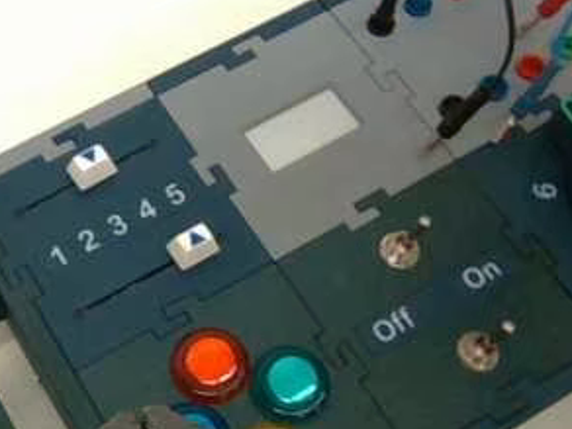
What's the camera depth reading for point (10, 153)? Reply in plain English.
Maybe 0.377 m.

Where along the depth axis is point (47, 249), counting from the camera? Reply in plain English.
Approximately 0.360 m.

How far apart are point (71, 253) and point (47, 249) in real space, point to point? Reply in plain English.
Straight line: 0.010 m.

What's the depth to point (143, 298)? Reply in plain English.
Its depth is about 0.358 m.

How much distance separates the camera from point (277, 192)? Reply in plain English.
Close to 0.393 m.

Let me check the distance from point (143, 298) to point (10, 153). Reply in plain English.
Around 0.093 m.

